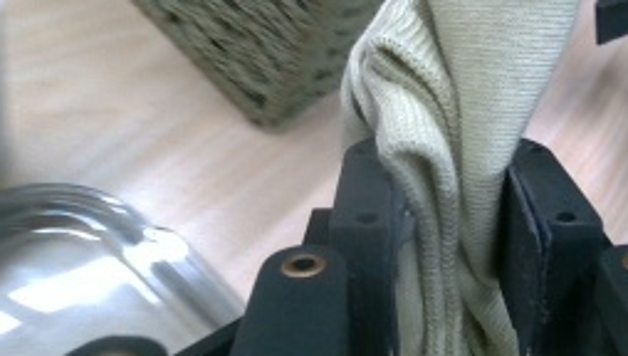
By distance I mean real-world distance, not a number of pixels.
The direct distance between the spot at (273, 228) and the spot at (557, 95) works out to 18.8 cm.
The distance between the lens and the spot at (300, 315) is 6.3 cm.
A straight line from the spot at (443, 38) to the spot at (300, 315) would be 5.0 cm long.
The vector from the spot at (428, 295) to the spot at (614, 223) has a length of 20.9 cm.
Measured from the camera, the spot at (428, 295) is 9.1 cm away.
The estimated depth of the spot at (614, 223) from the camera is 25.3 cm.
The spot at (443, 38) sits 8.5 cm from the camera.
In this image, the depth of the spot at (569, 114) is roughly 28.2 cm.
